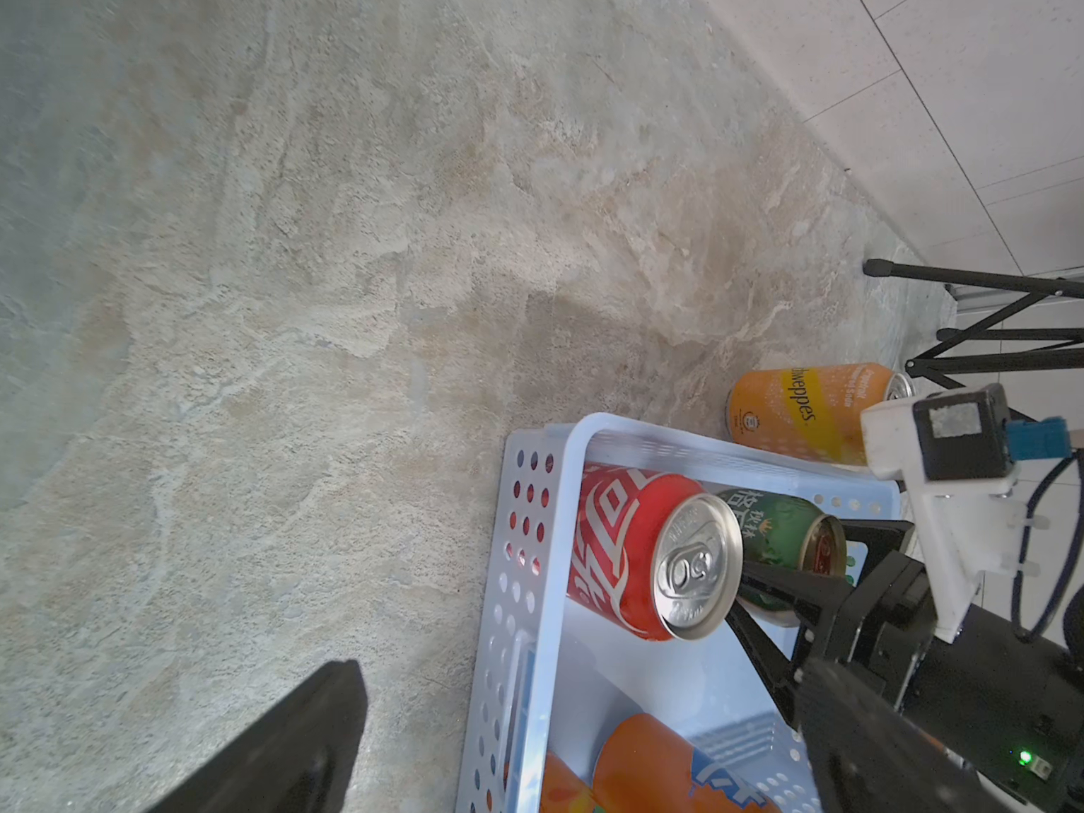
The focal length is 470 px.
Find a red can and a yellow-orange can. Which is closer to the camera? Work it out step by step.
Red can: at (628, 552), depth ~ 17.5 cm
Yellow-orange can: at (807, 411), depth ~ 31.8 cm
Compare the depths: 17.5 < 31.8
Closer to the camera: red can
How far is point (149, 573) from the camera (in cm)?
17.5
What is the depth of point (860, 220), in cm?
51.1
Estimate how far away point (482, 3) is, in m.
0.248
